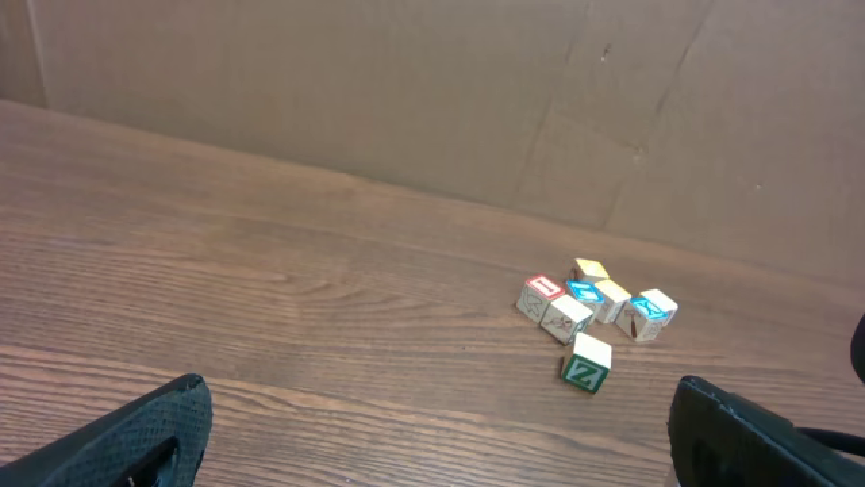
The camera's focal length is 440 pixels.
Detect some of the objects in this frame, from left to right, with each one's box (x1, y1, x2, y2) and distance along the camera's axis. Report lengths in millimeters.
- wooden letter block: [516, 275, 565, 323]; 411 mm
- wooden letter block: [539, 295, 593, 344]; 392 mm
- wooden letter block: [562, 333, 612, 392]; 344 mm
- wooden letter block: [566, 280, 604, 322]; 426 mm
- wooden letter block: [569, 258, 610, 283]; 469 mm
- wooden letter block: [595, 280, 631, 323]; 436 mm
- wooden letter block: [616, 296, 668, 342]; 427 mm
- wooden letter block: [641, 289, 678, 326]; 452 mm

